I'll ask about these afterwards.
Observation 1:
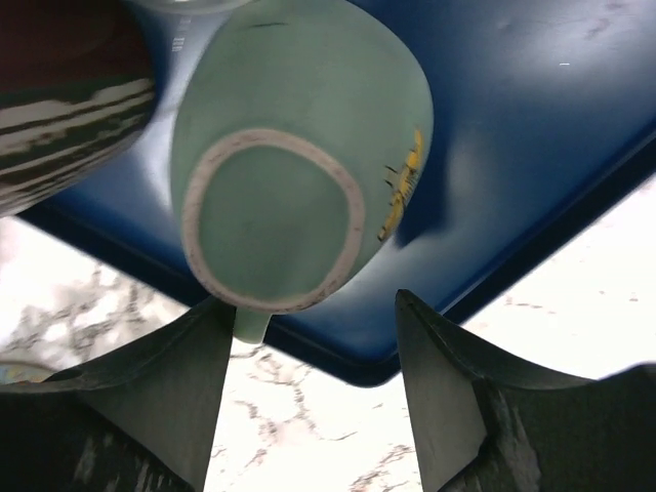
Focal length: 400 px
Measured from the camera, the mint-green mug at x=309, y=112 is 89 millimeters away.
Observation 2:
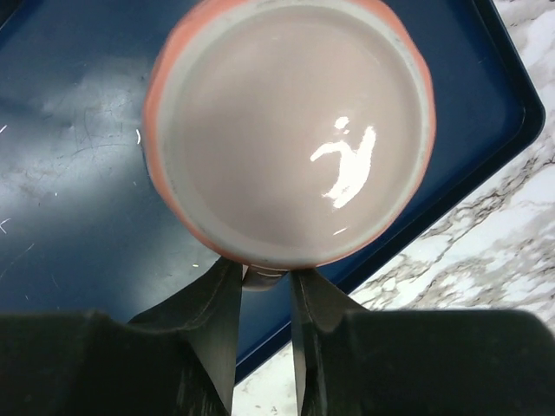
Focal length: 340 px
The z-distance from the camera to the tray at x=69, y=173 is 167 millimeters.
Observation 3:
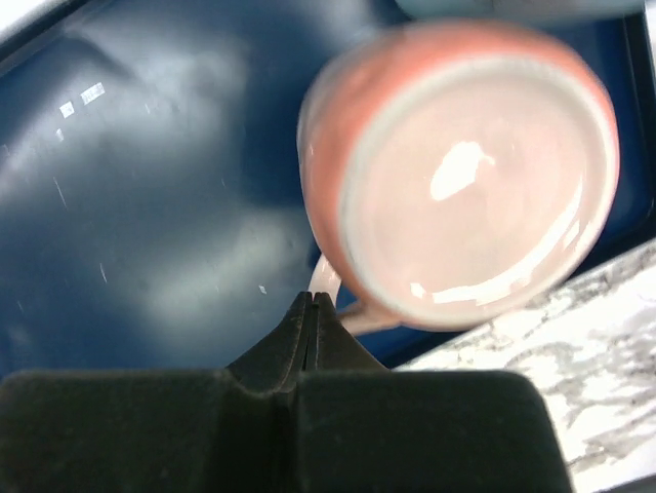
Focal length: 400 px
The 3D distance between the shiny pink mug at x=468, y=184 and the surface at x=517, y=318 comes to 160 millimeters.
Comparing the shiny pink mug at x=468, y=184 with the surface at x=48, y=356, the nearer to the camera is the shiny pink mug at x=468, y=184.
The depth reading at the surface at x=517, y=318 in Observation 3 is 232 millimeters.
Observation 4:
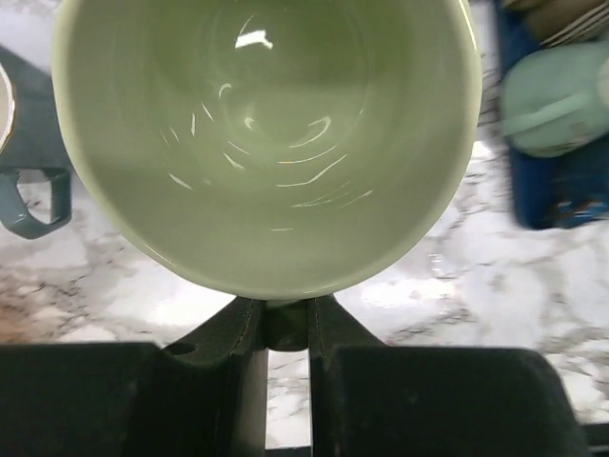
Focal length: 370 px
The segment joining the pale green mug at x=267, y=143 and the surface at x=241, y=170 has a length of 19 millimeters.
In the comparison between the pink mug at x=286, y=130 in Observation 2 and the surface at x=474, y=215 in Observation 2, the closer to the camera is the pink mug at x=286, y=130 in Observation 2.
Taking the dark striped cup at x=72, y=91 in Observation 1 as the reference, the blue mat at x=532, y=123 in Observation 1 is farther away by 35 millimeters.
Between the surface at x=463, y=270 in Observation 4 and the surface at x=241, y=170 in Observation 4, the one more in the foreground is the surface at x=241, y=170 in Observation 4.
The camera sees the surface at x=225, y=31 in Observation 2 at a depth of 81 millimeters.
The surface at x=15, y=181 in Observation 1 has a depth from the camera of 91 millimeters.
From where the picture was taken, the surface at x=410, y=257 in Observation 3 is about 107 millimeters away.
